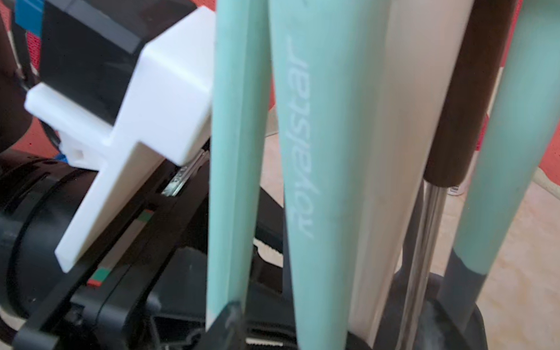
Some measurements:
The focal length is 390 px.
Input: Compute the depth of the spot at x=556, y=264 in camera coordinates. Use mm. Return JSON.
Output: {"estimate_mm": 461}
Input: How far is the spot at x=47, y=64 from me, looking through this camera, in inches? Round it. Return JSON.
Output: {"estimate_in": 4}
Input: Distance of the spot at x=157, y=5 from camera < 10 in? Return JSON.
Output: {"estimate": true}
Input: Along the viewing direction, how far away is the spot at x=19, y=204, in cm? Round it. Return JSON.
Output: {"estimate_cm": 16}
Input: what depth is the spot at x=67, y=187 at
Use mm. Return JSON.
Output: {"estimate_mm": 163}
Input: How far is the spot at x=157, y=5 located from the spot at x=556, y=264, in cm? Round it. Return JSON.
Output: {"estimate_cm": 54}
